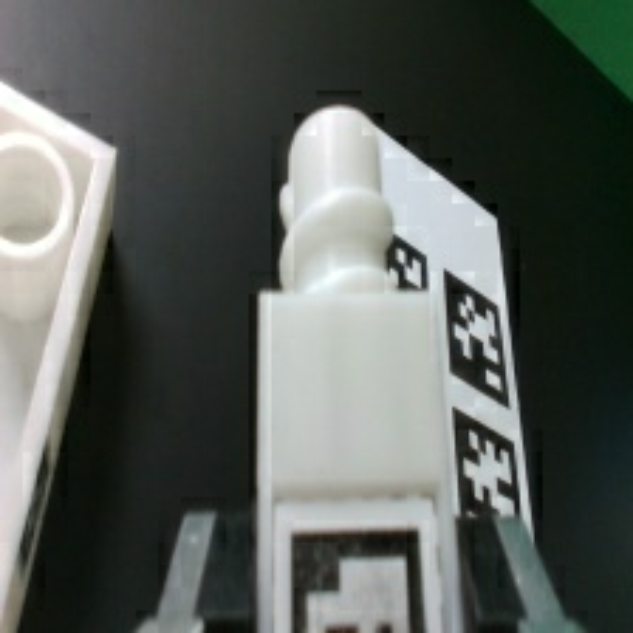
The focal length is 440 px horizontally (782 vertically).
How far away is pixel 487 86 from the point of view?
0.418 metres

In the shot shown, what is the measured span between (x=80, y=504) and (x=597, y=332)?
0.388 metres

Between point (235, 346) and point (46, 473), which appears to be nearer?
point (46, 473)

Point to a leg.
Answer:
(346, 368)

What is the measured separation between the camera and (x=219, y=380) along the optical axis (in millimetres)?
208

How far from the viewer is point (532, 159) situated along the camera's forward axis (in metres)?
0.417

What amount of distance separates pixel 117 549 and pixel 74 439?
0.097 feet

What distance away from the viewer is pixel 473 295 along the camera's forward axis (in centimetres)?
31.4

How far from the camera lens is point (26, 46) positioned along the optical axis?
0.212 m

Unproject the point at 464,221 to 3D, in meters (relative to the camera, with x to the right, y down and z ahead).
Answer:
(0.108, -0.038, 0.337)

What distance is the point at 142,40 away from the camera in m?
0.245

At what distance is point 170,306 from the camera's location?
207 mm

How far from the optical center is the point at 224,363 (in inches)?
8.33

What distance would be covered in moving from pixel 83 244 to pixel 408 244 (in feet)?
0.650

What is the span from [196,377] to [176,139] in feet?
0.256

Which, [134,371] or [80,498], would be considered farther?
[134,371]

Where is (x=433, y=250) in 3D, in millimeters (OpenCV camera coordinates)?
(78, -24, 309)

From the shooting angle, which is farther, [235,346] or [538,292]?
[538,292]
